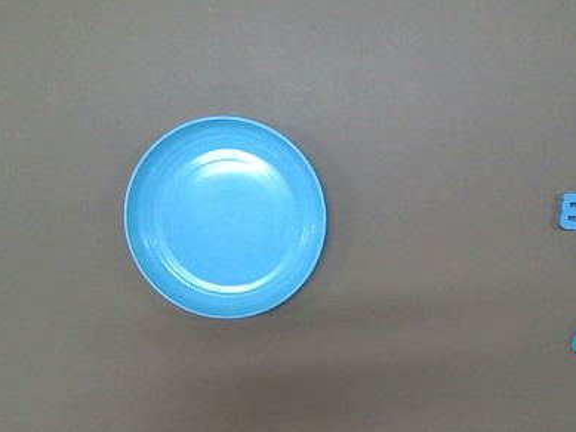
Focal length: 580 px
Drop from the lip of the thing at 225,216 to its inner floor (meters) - 0.017 m
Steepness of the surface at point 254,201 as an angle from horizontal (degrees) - 1 degree
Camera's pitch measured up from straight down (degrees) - 4 degrees
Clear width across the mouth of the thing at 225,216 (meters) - 0.185 m
